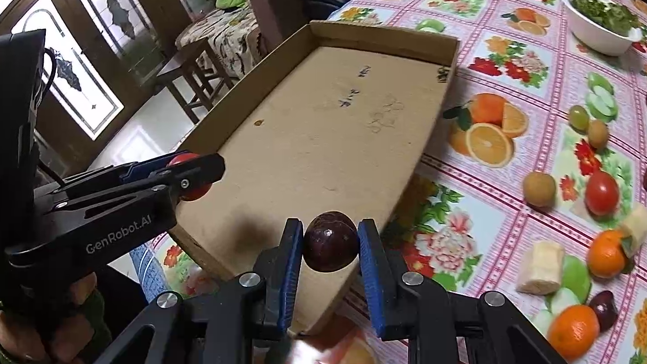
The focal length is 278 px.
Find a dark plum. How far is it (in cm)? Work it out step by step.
Pixel: (331, 247)
Edge pixels: (322, 213), (336, 271)
Size in the image = √((336 - 322)² + (271 - 213)²) = 60 px
Actual size ≈ 2.7 cm
Distance from the camera = focal length · actual size / size in the image = 278 · 2.7 / 60 = 12.5 cm
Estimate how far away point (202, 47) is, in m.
1.60
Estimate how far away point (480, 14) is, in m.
0.33
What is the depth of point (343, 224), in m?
0.12
